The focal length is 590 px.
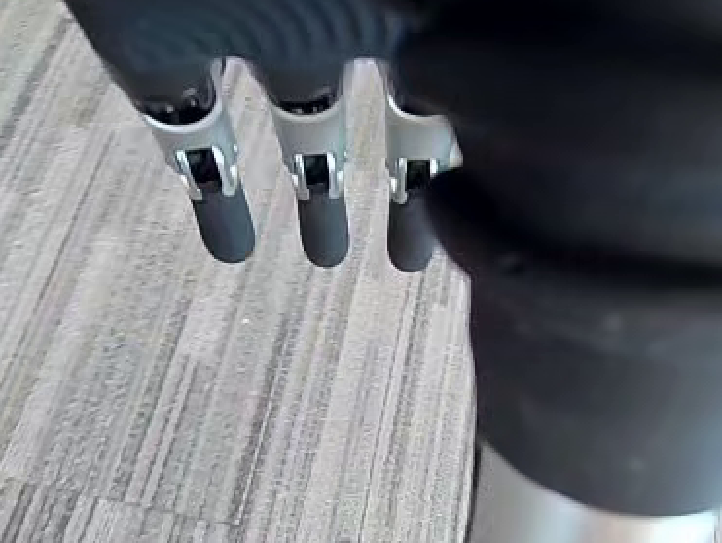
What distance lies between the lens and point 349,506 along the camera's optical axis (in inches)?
24.35

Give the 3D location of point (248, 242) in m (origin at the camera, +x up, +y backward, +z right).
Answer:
(0.009, -0.196, -0.036)

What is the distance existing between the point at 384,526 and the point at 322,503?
0.080 meters

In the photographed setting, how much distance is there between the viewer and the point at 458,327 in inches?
30.86

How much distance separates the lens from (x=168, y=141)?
137 mm

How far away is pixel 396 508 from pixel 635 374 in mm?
646

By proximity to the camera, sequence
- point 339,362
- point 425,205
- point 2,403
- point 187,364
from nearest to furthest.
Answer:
point 425,205 → point 2,403 → point 187,364 → point 339,362

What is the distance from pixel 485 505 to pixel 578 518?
0.043 ft

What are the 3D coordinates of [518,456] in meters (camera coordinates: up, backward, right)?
(-0.020, -0.060, 0.017)

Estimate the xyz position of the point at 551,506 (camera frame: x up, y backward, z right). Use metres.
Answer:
(-0.026, -0.061, 0.021)

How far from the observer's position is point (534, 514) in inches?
2.48

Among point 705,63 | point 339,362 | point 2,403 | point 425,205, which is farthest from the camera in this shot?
point 339,362

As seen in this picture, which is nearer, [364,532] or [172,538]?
[172,538]

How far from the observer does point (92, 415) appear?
1.810ft

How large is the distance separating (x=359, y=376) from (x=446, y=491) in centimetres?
17.6

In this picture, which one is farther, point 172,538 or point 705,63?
point 172,538

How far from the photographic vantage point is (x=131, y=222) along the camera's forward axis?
0.643m

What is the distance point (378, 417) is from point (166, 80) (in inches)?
24.14

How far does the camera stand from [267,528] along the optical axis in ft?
1.881

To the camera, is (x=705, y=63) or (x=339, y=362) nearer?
(x=705, y=63)

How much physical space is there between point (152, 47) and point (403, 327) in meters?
0.678

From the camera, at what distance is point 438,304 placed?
78.3 cm

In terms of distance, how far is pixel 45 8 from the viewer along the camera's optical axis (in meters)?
0.705
